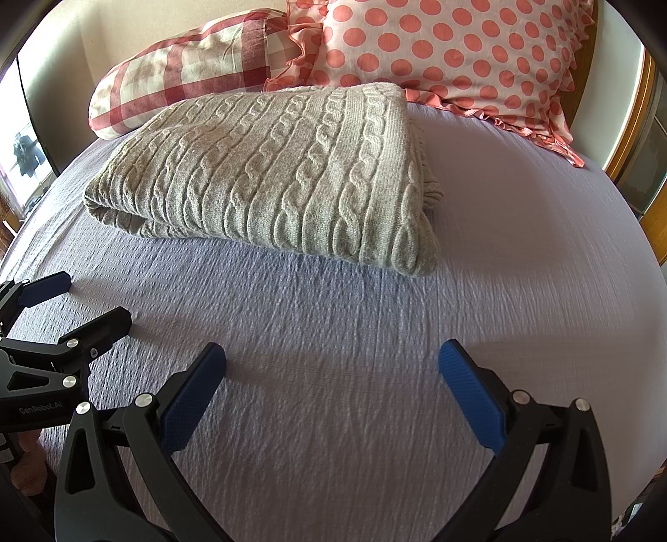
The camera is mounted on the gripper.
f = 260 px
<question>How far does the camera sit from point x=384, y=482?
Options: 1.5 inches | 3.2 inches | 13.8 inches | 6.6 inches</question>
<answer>3.2 inches</answer>
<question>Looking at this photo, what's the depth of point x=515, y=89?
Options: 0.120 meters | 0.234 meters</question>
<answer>0.234 meters</answer>
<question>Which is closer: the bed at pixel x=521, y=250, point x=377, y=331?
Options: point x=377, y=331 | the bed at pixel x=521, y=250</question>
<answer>point x=377, y=331</answer>
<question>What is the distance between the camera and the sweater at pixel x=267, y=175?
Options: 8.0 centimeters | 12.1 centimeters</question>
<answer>12.1 centimeters</answer>
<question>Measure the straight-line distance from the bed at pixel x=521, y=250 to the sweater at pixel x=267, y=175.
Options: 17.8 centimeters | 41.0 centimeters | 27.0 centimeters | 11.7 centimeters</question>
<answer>17.8 centimeters</answer>
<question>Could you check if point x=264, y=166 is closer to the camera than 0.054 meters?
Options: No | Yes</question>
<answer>No</answer>
